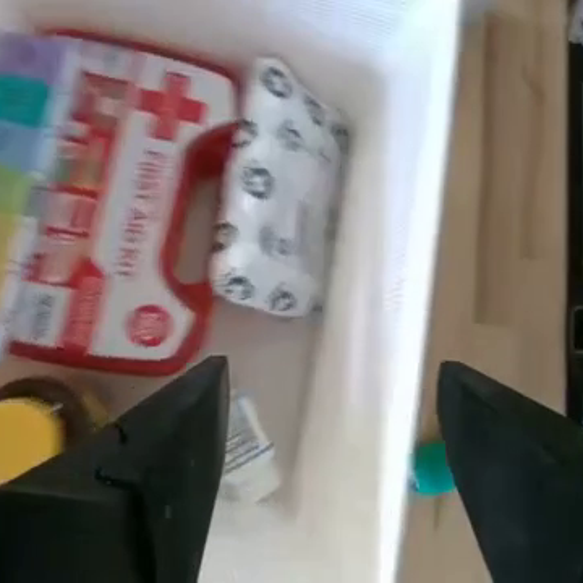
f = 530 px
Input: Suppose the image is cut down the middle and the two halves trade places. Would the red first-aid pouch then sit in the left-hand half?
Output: No
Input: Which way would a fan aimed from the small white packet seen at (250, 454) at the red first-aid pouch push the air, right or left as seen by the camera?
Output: Left
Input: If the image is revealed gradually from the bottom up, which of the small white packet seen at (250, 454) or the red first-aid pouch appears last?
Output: The red first-aid pouch
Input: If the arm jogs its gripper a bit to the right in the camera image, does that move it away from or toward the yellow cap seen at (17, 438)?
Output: Away from
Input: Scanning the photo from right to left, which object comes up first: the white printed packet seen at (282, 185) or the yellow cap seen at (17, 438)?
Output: The white printed packet
